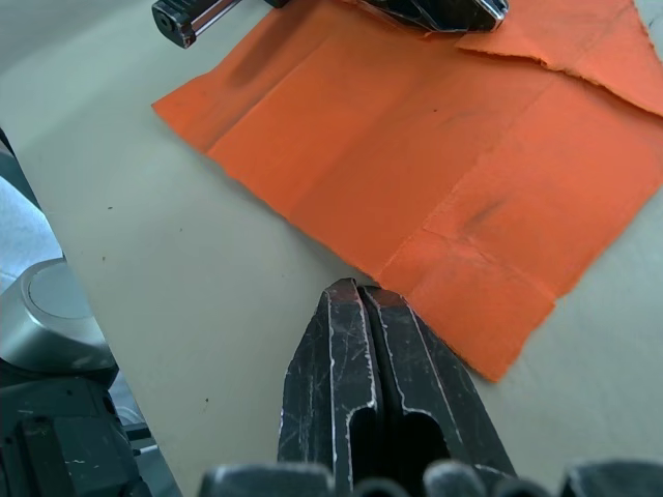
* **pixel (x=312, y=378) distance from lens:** 0.063 m
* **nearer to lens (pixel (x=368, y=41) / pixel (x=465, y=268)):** Pixel (x=465, y=268)
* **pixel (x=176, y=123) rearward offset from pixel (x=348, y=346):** 0.089 m
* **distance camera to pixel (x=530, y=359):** 0.085 m
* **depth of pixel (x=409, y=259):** 0.099 m
